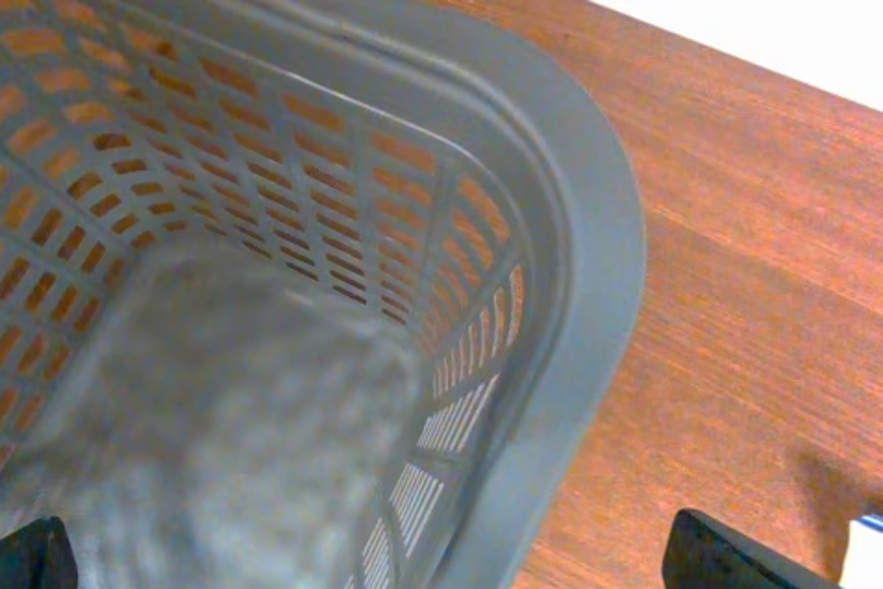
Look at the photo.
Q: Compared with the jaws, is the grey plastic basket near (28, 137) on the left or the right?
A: Left
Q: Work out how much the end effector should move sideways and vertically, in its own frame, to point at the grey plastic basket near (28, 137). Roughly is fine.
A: 17 cm to the left, 3 cm up
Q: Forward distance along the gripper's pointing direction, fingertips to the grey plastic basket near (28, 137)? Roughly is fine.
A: ~24 cm
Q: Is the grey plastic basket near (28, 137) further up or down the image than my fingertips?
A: Up
